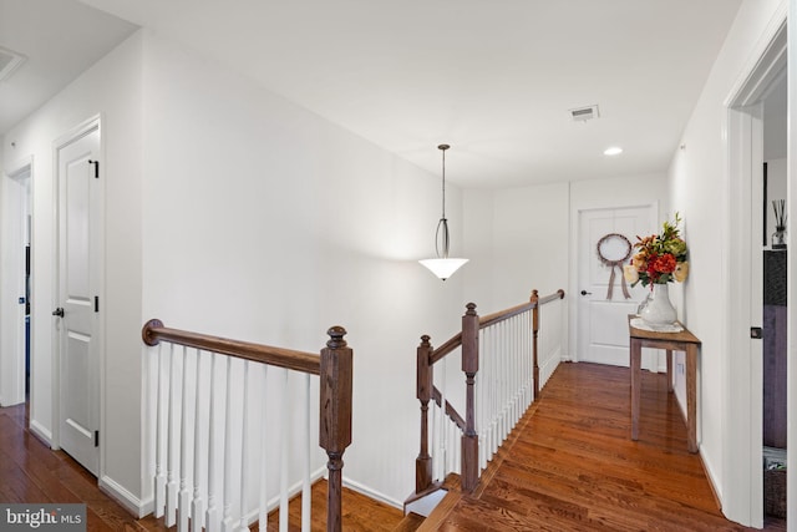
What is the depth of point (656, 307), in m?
2.830
